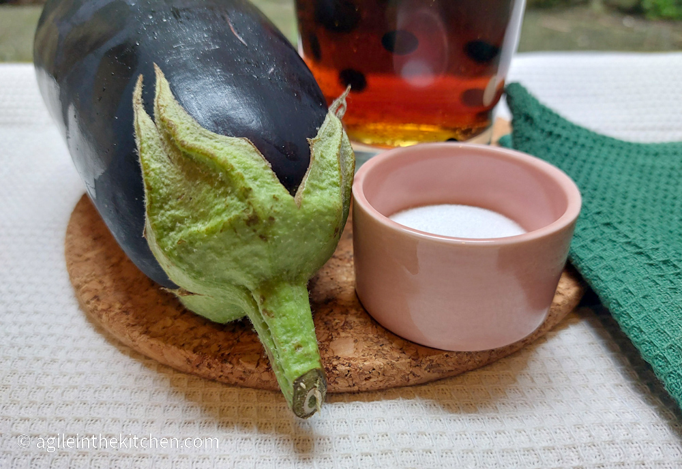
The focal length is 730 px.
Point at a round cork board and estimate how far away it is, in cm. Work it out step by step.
Location: (237, 339)
Edges: (78, 294), (552, 326)
Size in the image = sqrt((552 - 78)^2 + (326 - 294)^2) = 475 px
Real size ≈ 15.4 cm
Distance from the camera = focal length * real size / size in the image = 730 * 15.4 / 475 = 23.7 cm
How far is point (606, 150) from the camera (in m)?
0.300
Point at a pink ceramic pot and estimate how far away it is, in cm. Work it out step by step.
Location: (461, 266)
Edges: (354, 253), (571, 233)
Size in the image = sqrt((571 - 354)^2 + (253 - 233)^2) = 218 px
Real size ≈ 6.8 cm
Distance from the camera = focal length * real size / size in the image = 730 * 6.8 / 218 = 22.8 cm
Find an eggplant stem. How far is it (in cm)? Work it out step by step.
Location: (291, 344)
Edges: (273, 284), (310, 415)
Size in the image = sqrt((310 - 273)^2 + (415 - 284)^2) = 136 px
Real size ≈ 3.7 cm
Distance from the camera = focal length * real size / size in the image = 730 * 3.7 / 136 = 19.9 cm
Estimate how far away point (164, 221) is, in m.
0.198
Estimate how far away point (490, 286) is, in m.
0.214
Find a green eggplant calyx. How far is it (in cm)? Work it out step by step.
Location: (245, 229)
Edges: (155, 65), (324, 395)
Size in the image = sqrt((324 - 155)^2 + (395 - 65)^2) = 371 px
Real size ≈ 10.1 cm
Distance from the camera = focal length * real size / size in the image = 730 * 10.1 / 371 = 19.9 cm
